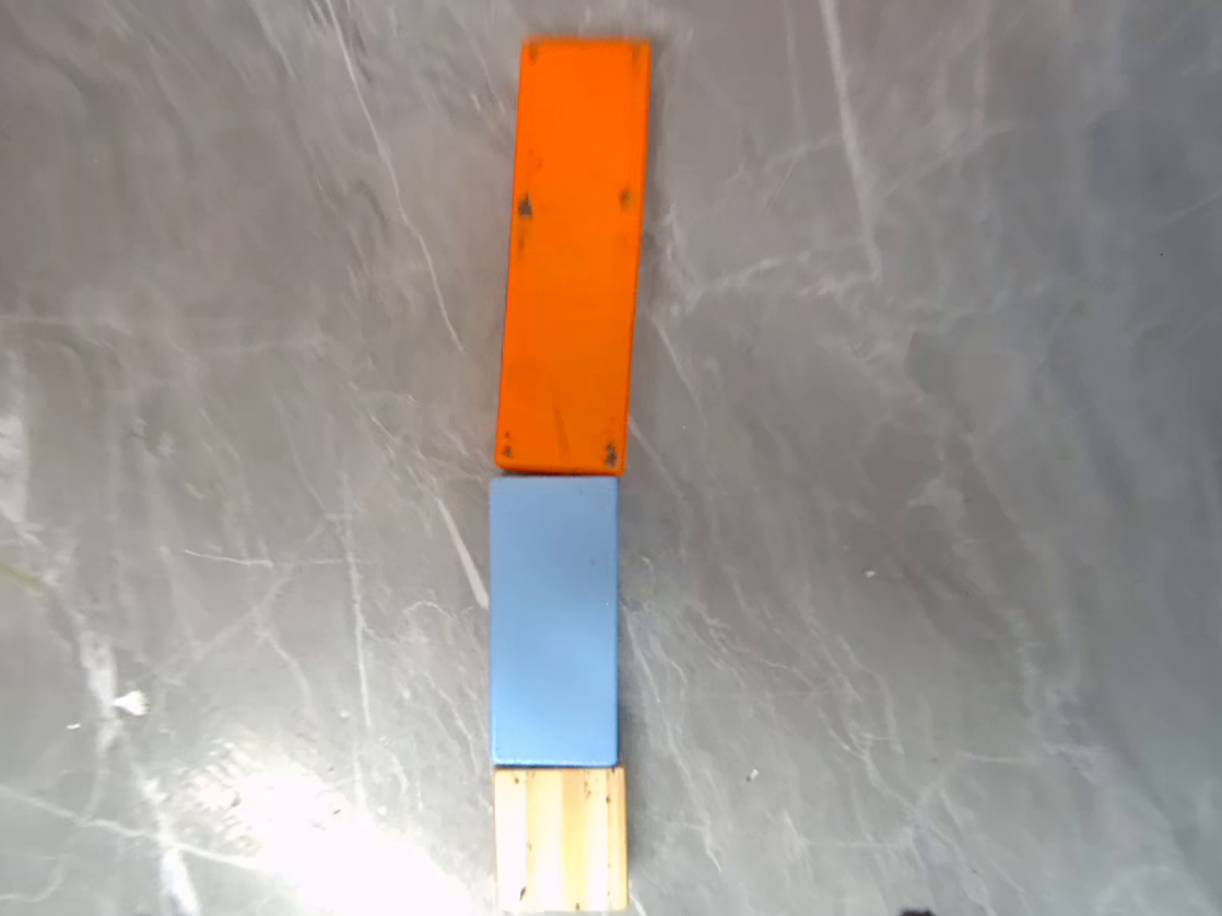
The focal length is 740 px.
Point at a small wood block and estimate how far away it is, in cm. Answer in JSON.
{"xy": [556, 809], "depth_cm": 16.4}
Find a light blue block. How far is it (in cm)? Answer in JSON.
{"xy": [549, 513], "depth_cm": 16.3}
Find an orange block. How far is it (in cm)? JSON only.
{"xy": [586, 80], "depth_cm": 16.1}
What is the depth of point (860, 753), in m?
0.174
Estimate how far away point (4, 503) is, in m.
0.186
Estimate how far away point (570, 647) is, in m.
0.163
